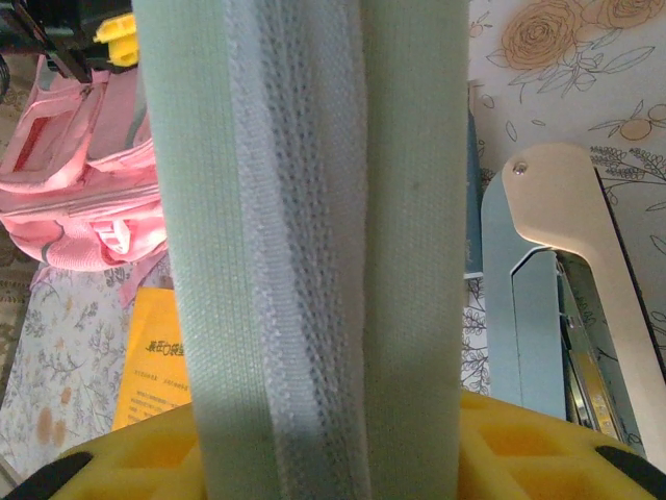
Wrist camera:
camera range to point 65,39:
252 millimetres.
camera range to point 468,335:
212 millimetres.
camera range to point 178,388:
315 millimetres.
